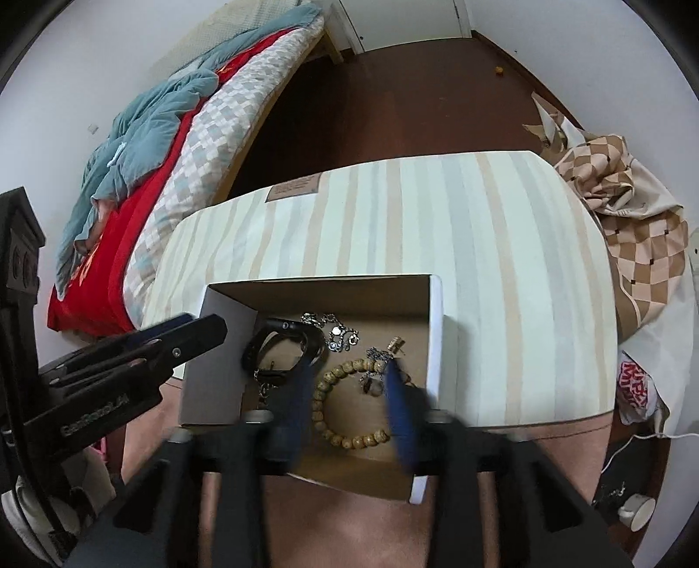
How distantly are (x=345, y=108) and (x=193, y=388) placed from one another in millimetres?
1397

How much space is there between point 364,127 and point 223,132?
70.8 centimetres

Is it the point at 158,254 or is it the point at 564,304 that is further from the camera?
the point at 158,254

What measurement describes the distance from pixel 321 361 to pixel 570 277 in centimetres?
21.9

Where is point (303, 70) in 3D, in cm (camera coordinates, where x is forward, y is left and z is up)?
(159.9, 36.1, 185.4)

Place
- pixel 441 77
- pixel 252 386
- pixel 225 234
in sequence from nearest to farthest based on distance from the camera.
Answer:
pixel 252 386
pixel 225 234
pixel 441 77

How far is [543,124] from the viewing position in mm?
456

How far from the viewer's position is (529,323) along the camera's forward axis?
16.7 cm

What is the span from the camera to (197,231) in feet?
1.182

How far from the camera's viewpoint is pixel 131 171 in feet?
1.555

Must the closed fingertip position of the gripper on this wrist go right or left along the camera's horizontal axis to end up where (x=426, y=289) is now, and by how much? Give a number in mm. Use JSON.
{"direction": "right", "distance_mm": 45}

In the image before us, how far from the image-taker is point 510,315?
0.175 metres

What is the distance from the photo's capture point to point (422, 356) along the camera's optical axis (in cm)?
18.9

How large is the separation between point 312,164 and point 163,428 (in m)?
1.044

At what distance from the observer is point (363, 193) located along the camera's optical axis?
0.263m

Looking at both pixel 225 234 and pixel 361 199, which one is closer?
pixel 361 199

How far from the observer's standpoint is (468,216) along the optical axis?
213 mm

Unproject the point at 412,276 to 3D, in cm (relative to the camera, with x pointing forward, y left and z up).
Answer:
(14.0, -3.4, 1.1)

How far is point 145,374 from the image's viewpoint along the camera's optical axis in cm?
8.4

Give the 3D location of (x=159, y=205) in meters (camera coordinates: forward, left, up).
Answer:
(0.420, 0.377, 0.183)

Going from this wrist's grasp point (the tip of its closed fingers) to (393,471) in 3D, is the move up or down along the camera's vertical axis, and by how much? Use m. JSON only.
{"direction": "down", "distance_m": 0.083}

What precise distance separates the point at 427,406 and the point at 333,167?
103.1 centimetres

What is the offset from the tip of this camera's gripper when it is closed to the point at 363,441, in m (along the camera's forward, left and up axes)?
(0.047, -0.010, -0.069)

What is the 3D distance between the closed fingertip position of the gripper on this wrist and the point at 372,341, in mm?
80

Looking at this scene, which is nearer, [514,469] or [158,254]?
[514,469]

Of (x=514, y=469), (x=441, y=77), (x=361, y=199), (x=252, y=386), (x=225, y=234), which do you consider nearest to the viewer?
(x=514, y=469)

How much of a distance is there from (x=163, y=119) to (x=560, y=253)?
0.869 meters
